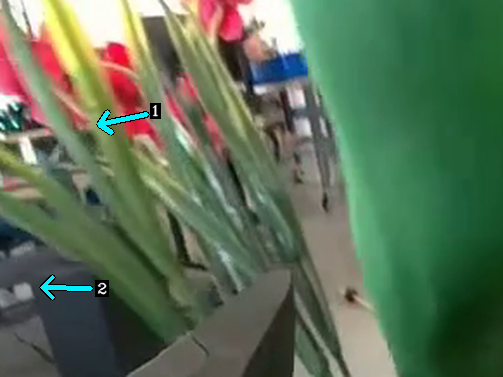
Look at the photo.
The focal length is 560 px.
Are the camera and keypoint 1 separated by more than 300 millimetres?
nope
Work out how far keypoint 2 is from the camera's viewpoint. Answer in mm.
Roughly 2029 millimetres from the viewpoint.
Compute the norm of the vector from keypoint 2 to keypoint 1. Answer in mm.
Close to 2049 millimetres.
